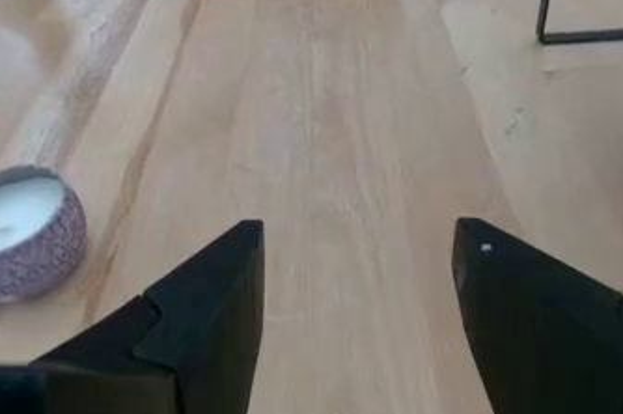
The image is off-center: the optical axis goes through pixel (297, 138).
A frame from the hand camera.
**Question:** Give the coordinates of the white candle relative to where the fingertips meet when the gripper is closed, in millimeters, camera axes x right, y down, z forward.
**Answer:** -139, 14, 157

